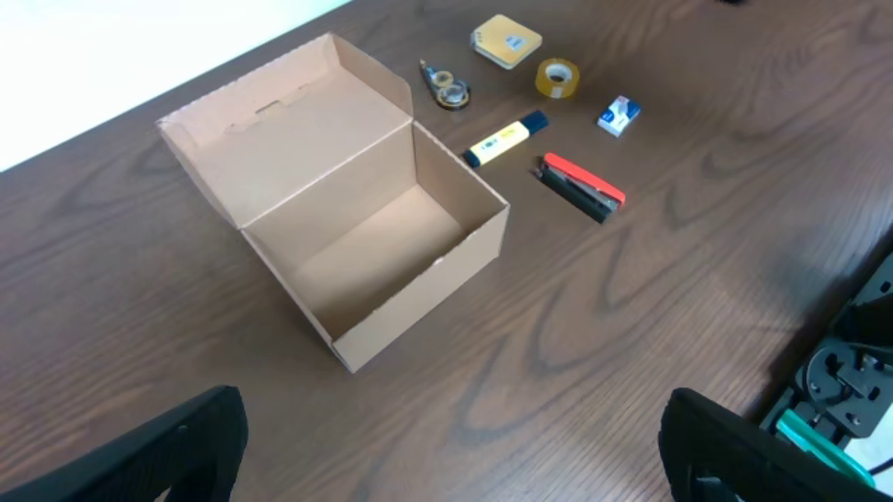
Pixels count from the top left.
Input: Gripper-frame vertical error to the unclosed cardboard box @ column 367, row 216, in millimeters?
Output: down by 115mm
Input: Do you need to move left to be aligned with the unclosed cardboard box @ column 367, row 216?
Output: yes
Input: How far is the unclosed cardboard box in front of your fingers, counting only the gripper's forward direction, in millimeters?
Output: 398mm
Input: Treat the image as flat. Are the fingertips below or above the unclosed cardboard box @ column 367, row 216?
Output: below
